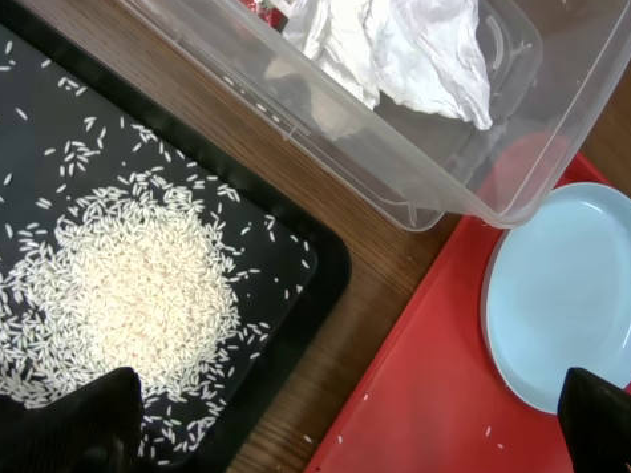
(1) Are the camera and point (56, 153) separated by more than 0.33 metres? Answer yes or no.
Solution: No.
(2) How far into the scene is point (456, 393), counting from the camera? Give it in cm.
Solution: 31.9
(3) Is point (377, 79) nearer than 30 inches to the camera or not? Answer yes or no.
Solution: Yes.
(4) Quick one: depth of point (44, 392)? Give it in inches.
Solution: 10.0
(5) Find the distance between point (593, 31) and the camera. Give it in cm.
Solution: 24.6
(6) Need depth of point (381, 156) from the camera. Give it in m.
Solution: 0.248
